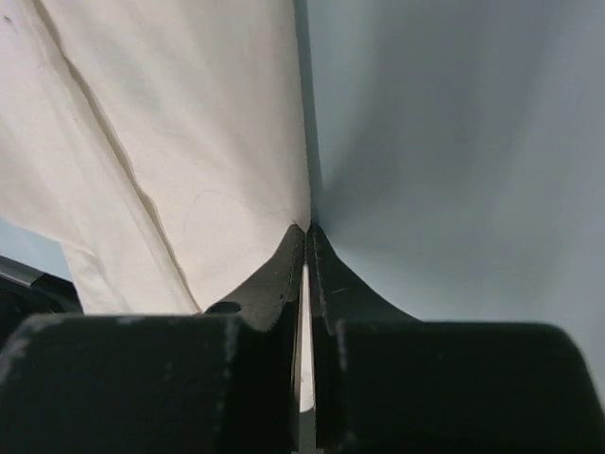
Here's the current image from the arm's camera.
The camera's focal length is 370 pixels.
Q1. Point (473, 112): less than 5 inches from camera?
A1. yes

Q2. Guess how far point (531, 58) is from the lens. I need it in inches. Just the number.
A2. 3.3

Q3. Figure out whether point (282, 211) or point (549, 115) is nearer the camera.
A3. point (549, 115)

